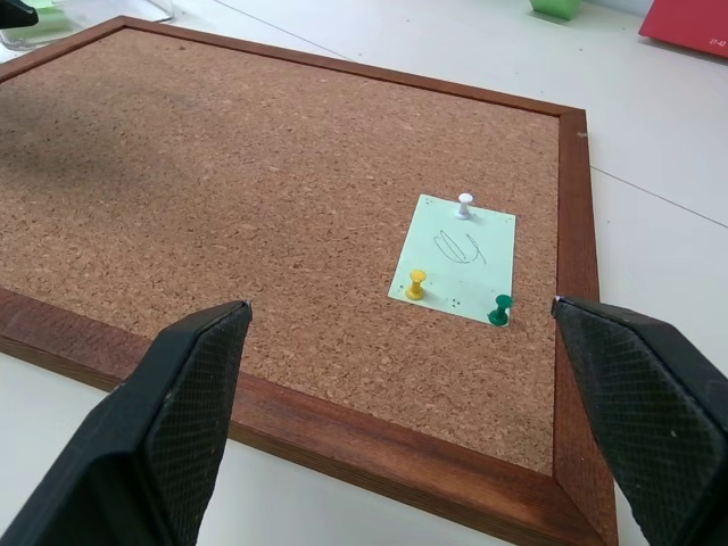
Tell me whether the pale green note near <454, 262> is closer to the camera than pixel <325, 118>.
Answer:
Yes.
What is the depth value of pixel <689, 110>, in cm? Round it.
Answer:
Approximately 36cm.
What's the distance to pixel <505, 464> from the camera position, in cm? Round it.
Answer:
Approximately 14cm.
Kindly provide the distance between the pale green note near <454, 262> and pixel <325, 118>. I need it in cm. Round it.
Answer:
Approximately 14cm.
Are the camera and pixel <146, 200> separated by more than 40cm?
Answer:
No.
